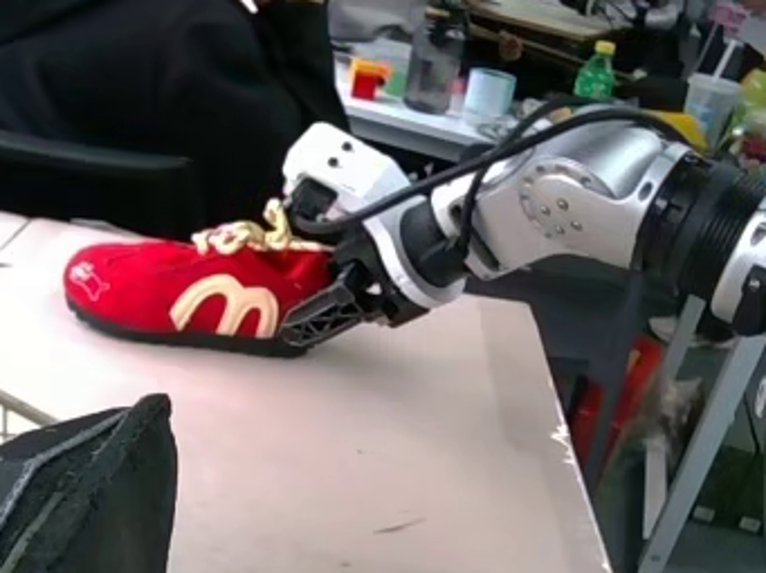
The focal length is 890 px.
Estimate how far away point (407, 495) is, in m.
0.438
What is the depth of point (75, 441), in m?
0.082
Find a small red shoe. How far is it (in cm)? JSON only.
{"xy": [221, 288], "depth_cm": 49.6}
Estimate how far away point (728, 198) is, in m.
0.373
